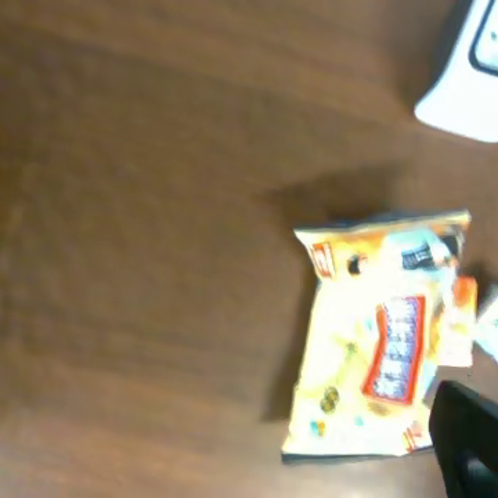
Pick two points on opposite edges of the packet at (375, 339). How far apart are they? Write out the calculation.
Actual size ≈ 17.9 cm
Opposite edges: (368, 454), (383, 218)
Apparent size = √((383 − 368)² + (454 − 218)²) = 236 px
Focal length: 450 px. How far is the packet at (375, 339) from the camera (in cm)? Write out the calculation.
Distance from the camera = focal length × actual size / apparent size = 450 × 17.9 / 236 = 34.1 cm
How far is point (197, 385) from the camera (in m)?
0.393
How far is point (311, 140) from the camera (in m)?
0.410
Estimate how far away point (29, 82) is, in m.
0.397
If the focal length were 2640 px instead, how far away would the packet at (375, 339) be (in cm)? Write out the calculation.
Distance from the camera = focal length × actual size / apparent size = 2640 × 17.9 / 236 = 200.2 cm
